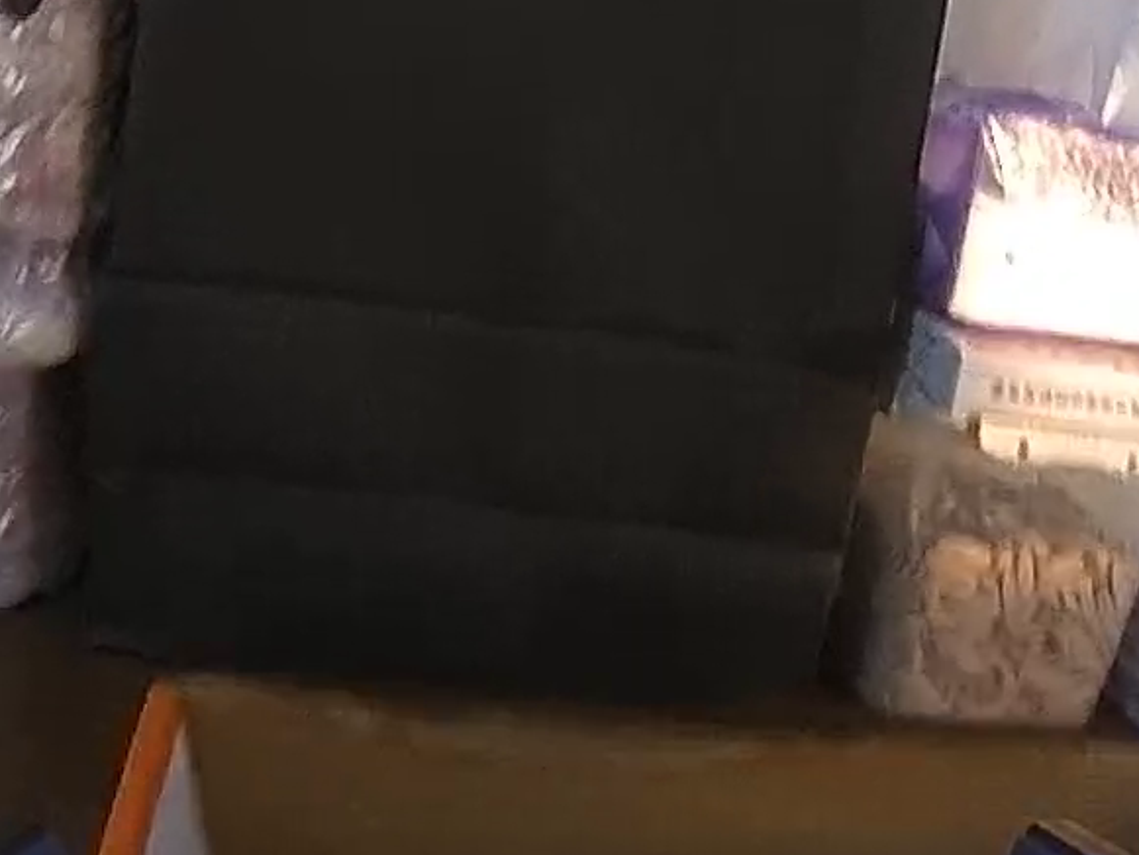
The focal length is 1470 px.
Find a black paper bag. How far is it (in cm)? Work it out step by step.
Position in the image: (500, 295)
Opposite edges: (118, 135), (912, 243)
Apparent size = √((912 − 118)² + (243 − 135)²) = 801 px
True size ≈ 25.7 cm
Distance from the camera = focal length × true size / apparent size = 1470 × 25.7 / 801 = 47.2 cm
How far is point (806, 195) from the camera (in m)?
0.46
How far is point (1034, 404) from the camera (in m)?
0.45
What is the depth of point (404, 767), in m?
0.34
